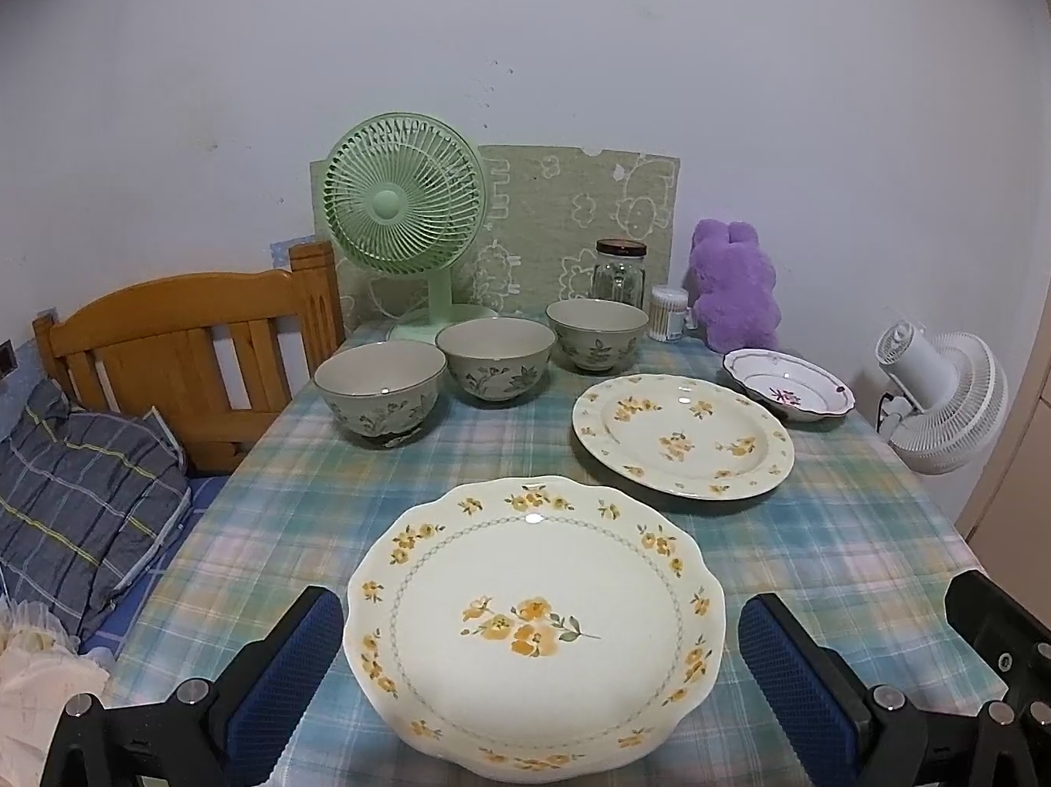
Operator: Is the white bowl near (486, 366) narrow enough to fit between the fingers when they open to 8.8 inches? Format: JSON
Robot: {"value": true}
Operator: To reach the green fan, which vertical direction in the picture must the white bowl near (486, 366) travel? Format: JSON
Robot: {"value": "up"}
